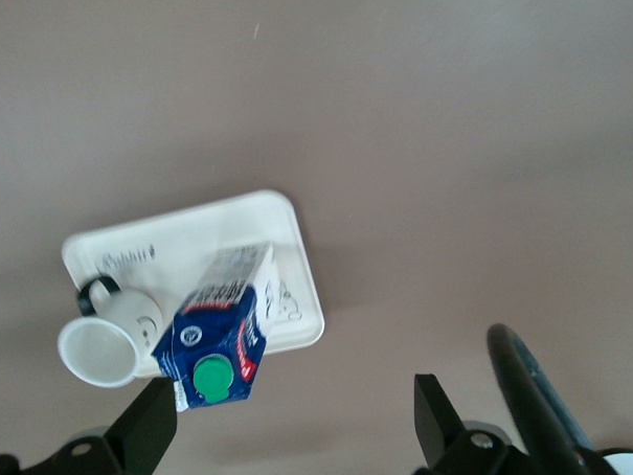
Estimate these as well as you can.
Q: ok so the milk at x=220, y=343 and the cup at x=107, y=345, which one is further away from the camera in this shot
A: the cup
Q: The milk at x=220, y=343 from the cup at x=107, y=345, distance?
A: about 24.7 centimeters
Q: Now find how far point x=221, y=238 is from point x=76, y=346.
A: about 21.4 centimeters
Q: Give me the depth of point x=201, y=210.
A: about 50.2 centimeters
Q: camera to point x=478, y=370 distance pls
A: about 57.2 centimeters
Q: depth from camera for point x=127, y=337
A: about 47.2 centimeters
